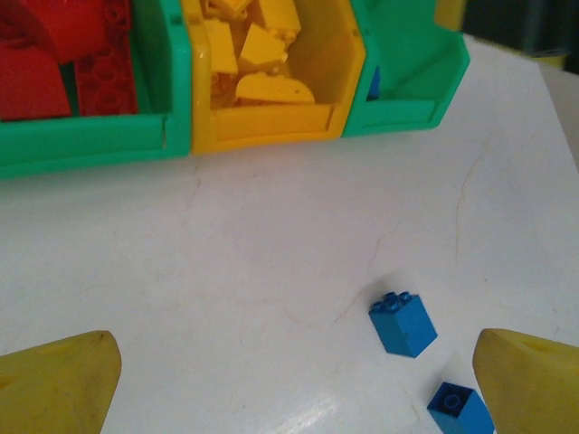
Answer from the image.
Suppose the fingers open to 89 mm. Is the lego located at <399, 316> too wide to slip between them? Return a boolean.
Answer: false
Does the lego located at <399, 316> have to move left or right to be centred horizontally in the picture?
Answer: left
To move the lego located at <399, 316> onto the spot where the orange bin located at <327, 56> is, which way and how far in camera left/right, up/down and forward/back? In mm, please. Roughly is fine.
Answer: left by 57, up by 196 and back by 9
